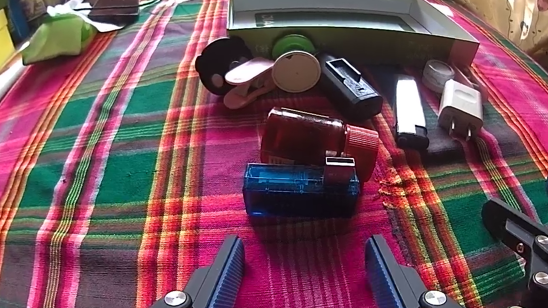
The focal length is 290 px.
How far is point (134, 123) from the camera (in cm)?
17.8
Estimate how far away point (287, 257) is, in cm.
12.6
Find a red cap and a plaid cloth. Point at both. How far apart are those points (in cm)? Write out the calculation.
Red cap: pixel (363, 141), depth: about 13.9 cm
Plaid cloth: pixel (99, 184), depth: about 14.4 cm
Gap across the image: about 15.4 cm
Depth gap = 14.4 - 13.9 = 0.5 cm
Total distance = sqrt(gap across the image^2 + depth gap^2) = sqrt(15.4^2 + 0.5^2) = 15.4 cm
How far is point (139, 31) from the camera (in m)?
0.28
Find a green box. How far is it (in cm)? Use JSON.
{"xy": [342, 11], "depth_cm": 32.3}
